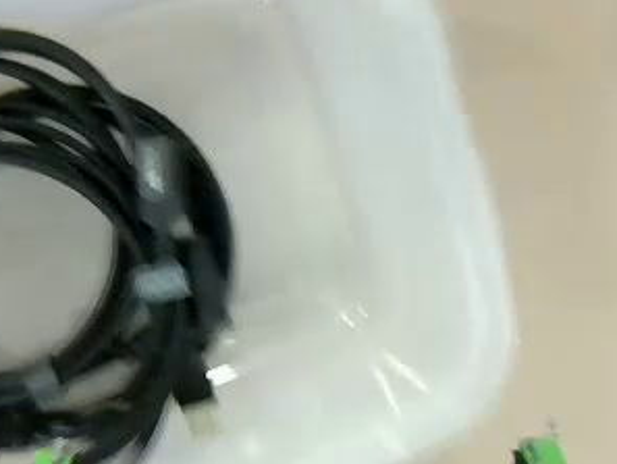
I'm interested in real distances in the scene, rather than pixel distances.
What's the straight distance from the point at (404, 38) over to the point at (61, 352)?
Answer: 17.8 cm
What's nearer the camera in this picture, the point at (61, 352) or the point at (248, 319)?
Answer: the point at (61, 352)
Tell me the distance between the camera and the point at (364, 321).
Answer: 35.2 cm
Give me the depth of the point at (40, 163).
Answer: 26.9 cm
Quick sanity check: the point at (611, 71) more than 20 cm out from the camera? (yes/no)
Answer: yes
What's the range from the camera to the point at (458, 315)?
Answer: 25.3 cm
I'm checking: the point at (404, 38) further than 40 cm from the camera? (yes/no)
Answer: no
